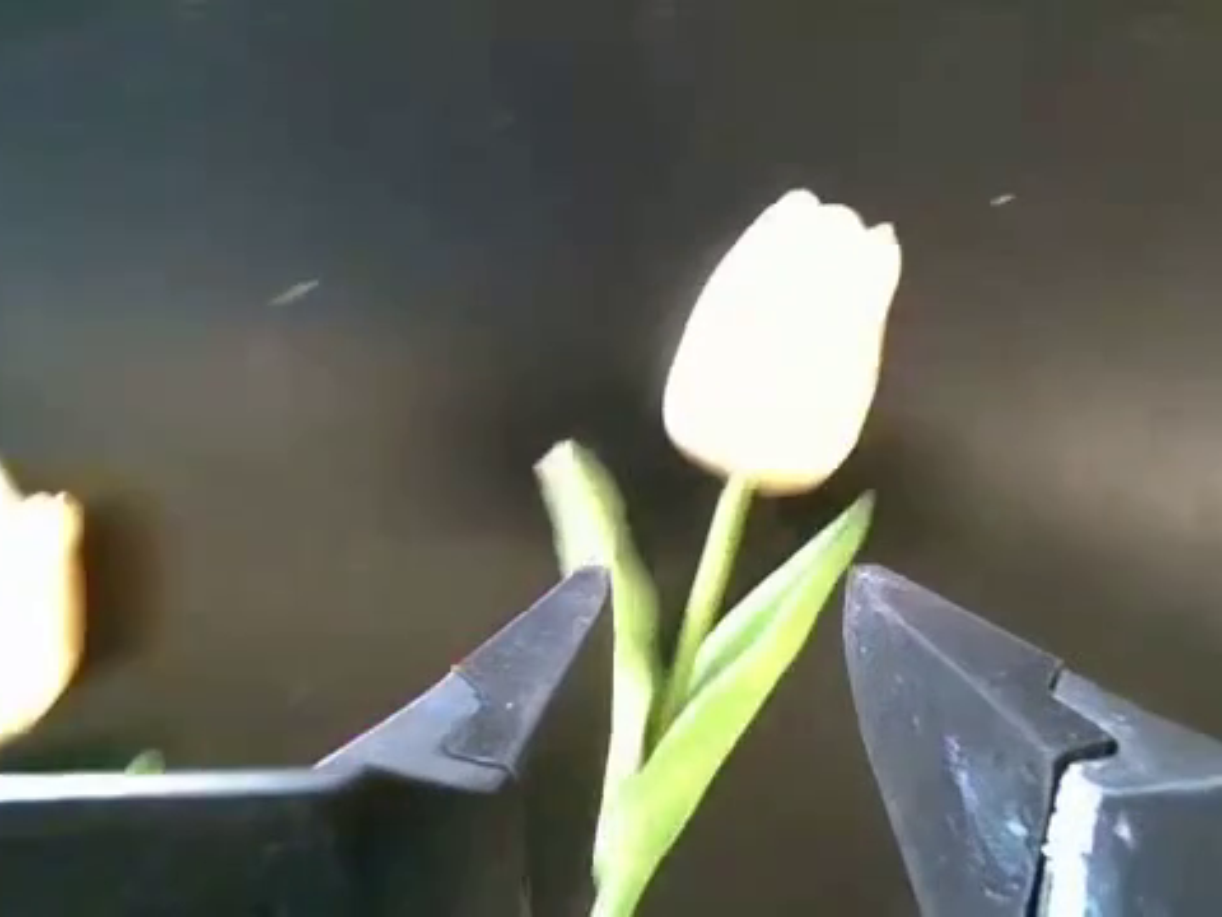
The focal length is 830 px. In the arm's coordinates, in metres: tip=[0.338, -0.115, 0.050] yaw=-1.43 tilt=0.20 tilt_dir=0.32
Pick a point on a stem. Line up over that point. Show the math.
Stem: pixel (731, 513)
Where the gripper would land: (734, 508)
Error right in the picture ≈ 0.000 m
Error up in the picture ≈ -0.001 m
Picture right, in the arm's axes = (cos(yaw), sin(yaw)) = (cos(-1.43), sin(-1.43)) = (0.140, -0.990)
Picture up, in the arm's axes = (-sin(yaw), cos(yaw)) = (0.990, 0.140)
Move = error right · picture right + error up · picture up = 0.000 · (0.140, -0.990) + (-0.001) · (0.990, 0.140) = (-0.001, 0.000) m
Goal = tip + move = (0.338, -0.115) + (-0.001, 0.000) = (0.337, -0.115) m
Length of the move = √((-0.001)² + 0.000²) = 0.001 m
Lined up before the move (within 0.02 m)? 0.001 < 0.02, so yes
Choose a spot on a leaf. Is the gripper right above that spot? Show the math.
Leaf: pixel (759, 648)
Where the gripper would land: (734, 508)
Error right in the picture ≈ 0.005 m
Error up in the picture ≈ -0.027 m
Picture right, in the arm's axes = (cos(yaw), sin(yaw)) = (cos(-1.43), sin(-1.43)) = (0.140, -0.990)
Picture up, in the arm's axes = (-sin(yaw), cos(yaw)) = (0.990, 0.140)
Move = error right · picture right + error up · picture up = 0.005 · (0.140, -0.990) + (-0.027) · (0.990, 0.140) = (-0.026, -0.009) m
Goal = tip + move = (0.338, -0.115) + (-0.026, -0.009) = (0.312, -0.124) m
Length of the move = √((-0.026)² + (-0.009)²) = 0.028 m
Lined up (within 0.02 m)? 0.028 ≥ 0.02, so no
